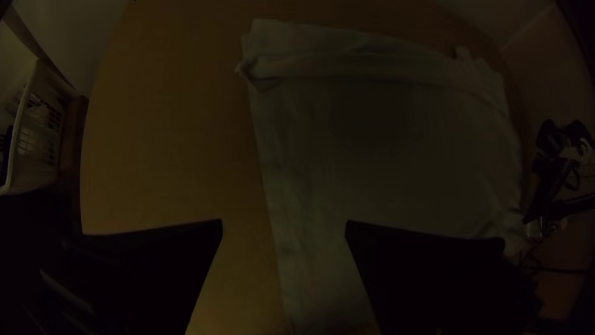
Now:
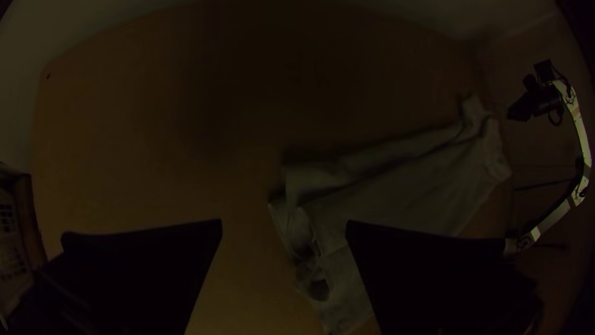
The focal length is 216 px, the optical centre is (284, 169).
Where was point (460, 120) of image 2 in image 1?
[449, 57]
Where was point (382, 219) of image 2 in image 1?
[331, 62]
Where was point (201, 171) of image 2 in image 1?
[216, 29]
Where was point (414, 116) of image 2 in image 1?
[385, 33]
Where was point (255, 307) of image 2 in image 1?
[216, 100]
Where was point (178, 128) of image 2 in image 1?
[210, 15]
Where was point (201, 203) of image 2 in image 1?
[210, 41]
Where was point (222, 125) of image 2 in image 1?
[234, 14]
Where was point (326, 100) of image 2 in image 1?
[302, 10]
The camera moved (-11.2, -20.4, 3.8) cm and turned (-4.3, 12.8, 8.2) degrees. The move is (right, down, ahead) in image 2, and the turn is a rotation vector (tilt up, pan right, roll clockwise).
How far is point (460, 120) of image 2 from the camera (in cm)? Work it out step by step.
Same point in image 1: (449, 57)
Lens distortion: too large to triangulate
Estimated depth: about 30.8 cm
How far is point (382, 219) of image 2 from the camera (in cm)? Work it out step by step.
Same point in image 1: (331, 62)
Lens distortion: too large to triangulate
Estimated depth: about 19.5 cm
